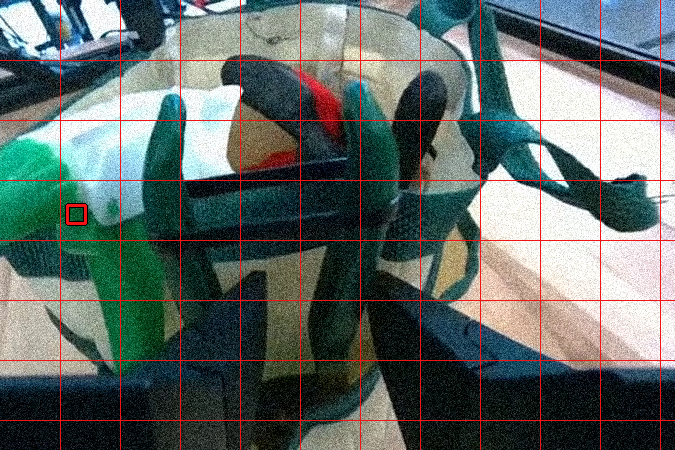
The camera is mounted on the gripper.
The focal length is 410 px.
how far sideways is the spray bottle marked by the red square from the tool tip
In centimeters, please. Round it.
left 5 cm
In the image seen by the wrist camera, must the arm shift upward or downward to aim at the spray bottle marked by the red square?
up
